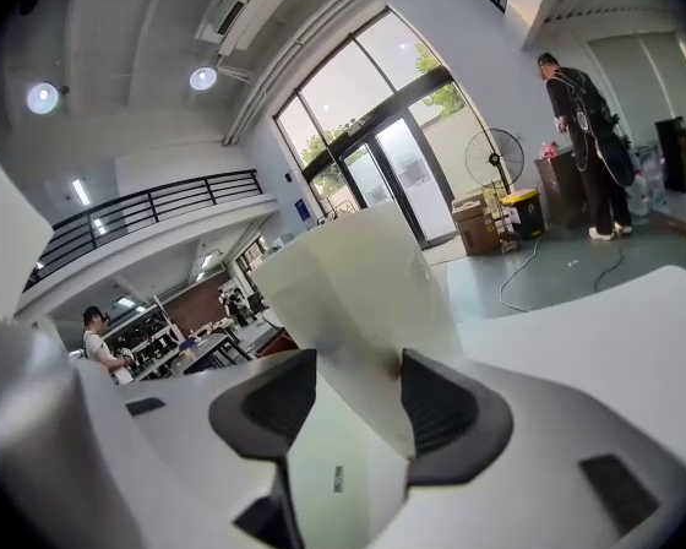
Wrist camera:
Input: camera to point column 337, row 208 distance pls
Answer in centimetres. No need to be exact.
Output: Around 339 cm.
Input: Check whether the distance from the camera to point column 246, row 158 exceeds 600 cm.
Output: No.
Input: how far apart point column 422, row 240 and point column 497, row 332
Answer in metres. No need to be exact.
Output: Around 3.18 m.
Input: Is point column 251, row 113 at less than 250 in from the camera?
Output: Yes.
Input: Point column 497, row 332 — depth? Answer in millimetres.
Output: Around 296 mm.
